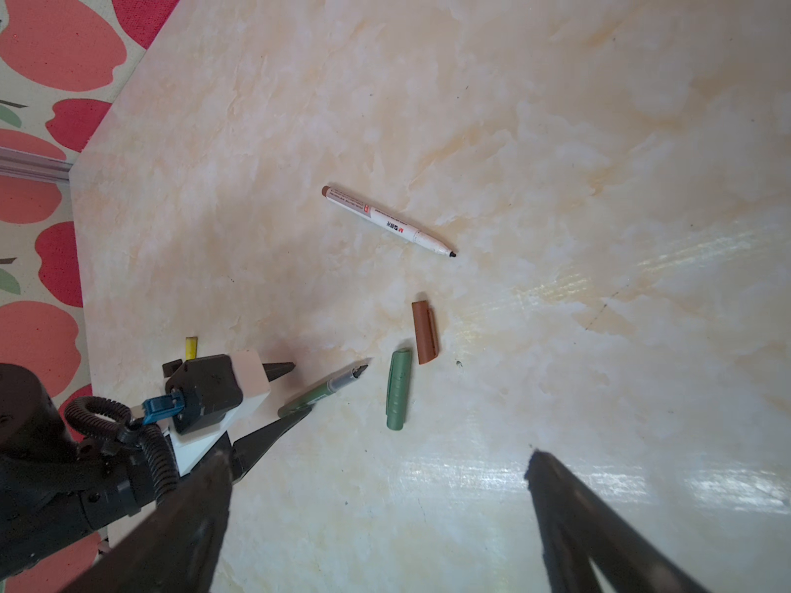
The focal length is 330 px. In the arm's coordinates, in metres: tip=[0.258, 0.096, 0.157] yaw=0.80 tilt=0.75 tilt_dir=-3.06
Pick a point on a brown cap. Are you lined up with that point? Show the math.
Brown cap: pixel (425, 332)
Spot straight below the gripper: (505, 365)
Gap right in the picture ≈ -0.053 m
Gap up in the picture ≈ 0.017 m
Picture right, in the arm's axes = (cos(yaw), sin(yaw)) = (cos(0.80), sin(0.80)) = (0.697, 0.717)
Picture up, in the arm's axes = (-sin(yaw), cos(yaw)) = (-0.717, 0.697)
Move = gap right * picture right + gap up * picture up = -0.053 * (0.697, 0.717) + 0.017 * (-0.717, 0.697) = (-0.049, -0.026) m
Target = tip + move = (0.258, 0.096) + (-0.049, -0.026) = (0.209, 0.070) m
Distance to move = sqrt((-0.049)^2 + (-0.026)^2) = 0.055 m
Lined up (within 0.02 m)? 0.055 >= 0.02, so no
